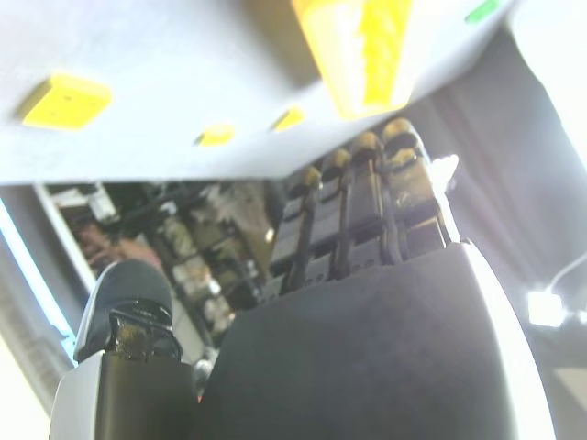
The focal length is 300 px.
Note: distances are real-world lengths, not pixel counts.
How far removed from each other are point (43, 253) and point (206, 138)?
23.1 centimetres

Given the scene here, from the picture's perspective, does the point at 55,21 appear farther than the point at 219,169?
No

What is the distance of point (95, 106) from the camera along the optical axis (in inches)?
8.00

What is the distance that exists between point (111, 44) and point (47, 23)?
0.033 metres

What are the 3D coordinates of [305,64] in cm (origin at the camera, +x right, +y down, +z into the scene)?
(-0.8, -16.7, 29.7)

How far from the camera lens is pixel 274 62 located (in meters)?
0.269

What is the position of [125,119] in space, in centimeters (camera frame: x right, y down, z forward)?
(-15.0, -9.1, 23.9)

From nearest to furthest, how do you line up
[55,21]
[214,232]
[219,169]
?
[55,21] → [219,169] → [214,232]

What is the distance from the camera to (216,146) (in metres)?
0.357

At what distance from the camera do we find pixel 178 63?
214 mm

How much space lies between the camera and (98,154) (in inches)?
10.24

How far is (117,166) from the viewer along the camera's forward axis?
0.953 feet

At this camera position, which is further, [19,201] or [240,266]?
[240,266]

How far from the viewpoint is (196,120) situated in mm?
292

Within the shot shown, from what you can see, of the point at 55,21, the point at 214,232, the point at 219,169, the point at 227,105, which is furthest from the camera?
the point at 214,232

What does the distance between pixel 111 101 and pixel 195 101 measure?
0.071m

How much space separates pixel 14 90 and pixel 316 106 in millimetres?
309

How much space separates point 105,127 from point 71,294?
23.0cm

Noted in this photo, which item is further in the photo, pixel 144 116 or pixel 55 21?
pixel 144 116

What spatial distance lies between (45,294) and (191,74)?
296 mm

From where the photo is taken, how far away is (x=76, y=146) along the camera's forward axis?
0.236 metres

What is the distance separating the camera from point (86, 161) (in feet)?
0.851

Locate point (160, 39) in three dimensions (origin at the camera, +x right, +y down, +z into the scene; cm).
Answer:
(-9.7, -12.3, 18.9)
